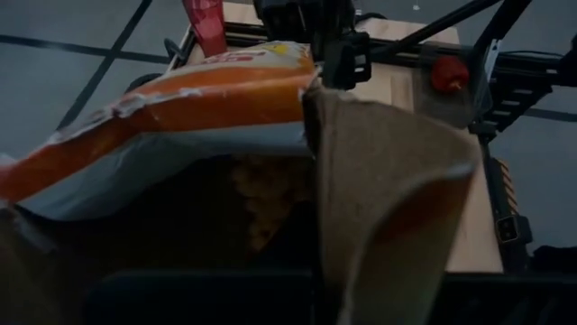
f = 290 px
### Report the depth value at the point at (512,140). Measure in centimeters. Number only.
169.1

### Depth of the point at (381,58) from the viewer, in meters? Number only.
0.770

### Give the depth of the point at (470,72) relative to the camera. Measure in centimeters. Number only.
69.3

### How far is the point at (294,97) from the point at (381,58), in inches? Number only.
29.5

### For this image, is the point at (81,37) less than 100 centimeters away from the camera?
No.

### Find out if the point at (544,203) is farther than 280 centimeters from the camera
No.

